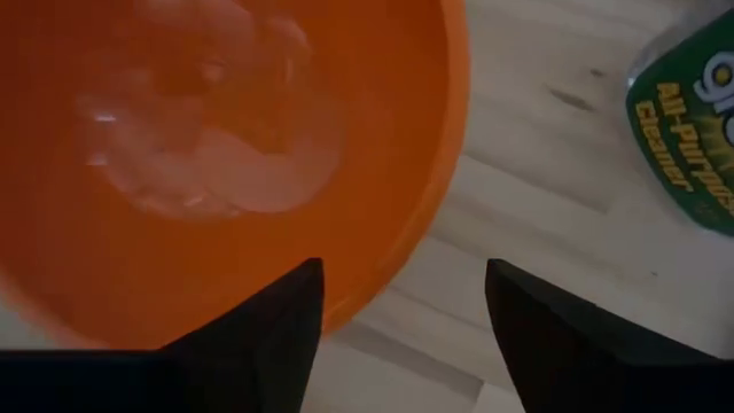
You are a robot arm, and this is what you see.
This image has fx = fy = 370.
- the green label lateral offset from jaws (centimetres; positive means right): 11.8
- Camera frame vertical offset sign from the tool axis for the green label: up
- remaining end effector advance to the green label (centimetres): 6.5
